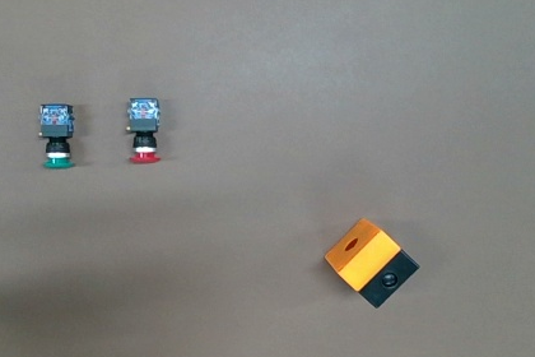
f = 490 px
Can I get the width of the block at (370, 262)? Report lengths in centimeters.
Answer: Approximately 8.7 centimeters.
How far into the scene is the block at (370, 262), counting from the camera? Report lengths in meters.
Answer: Approximately 0.571 meters.
